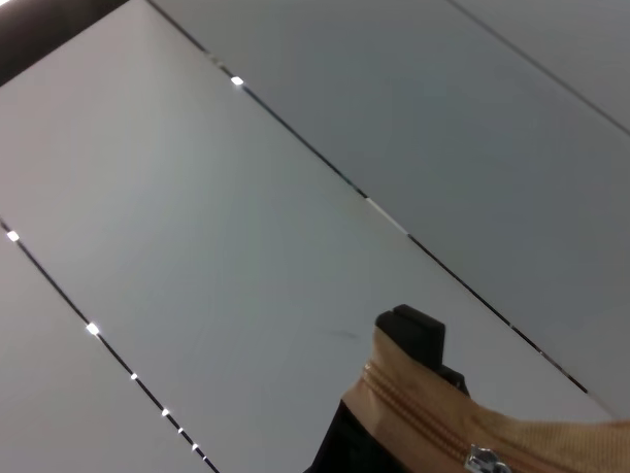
Query: Would point (139, 222) be more than 2 meters from the camera in this shot? Answer yes or no.
Result: no
Query: Guess how far point (501, 70) is from the lens. Report lengths in m.
Result: 0.577 meters
Query: Could you estimate how far point (113, 379) is from the camera? Report lengths in m.
Result: 0.832 meters
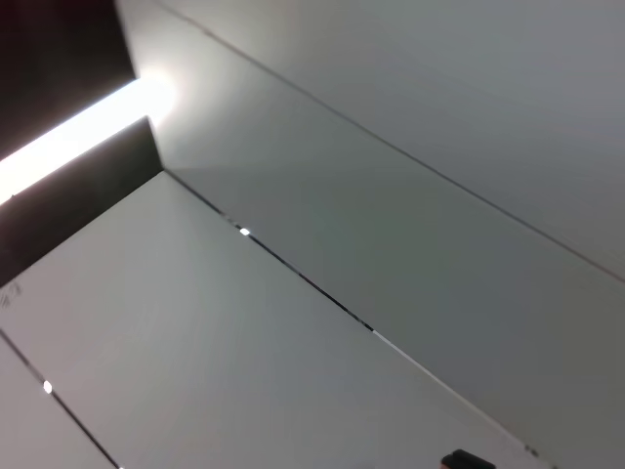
Query: Would point (401, 395) be more than 0.5 meters from the camera in this shot? Answer yes or no.
Result: yes
Query: Guess how far point (517, 308) is from the lens. Report lengths in m.
Result: 0.689 meters
Query: Could you estimate how far point (253, 414) is from the camera? Report lengths in m.
Result: 0.906 meters
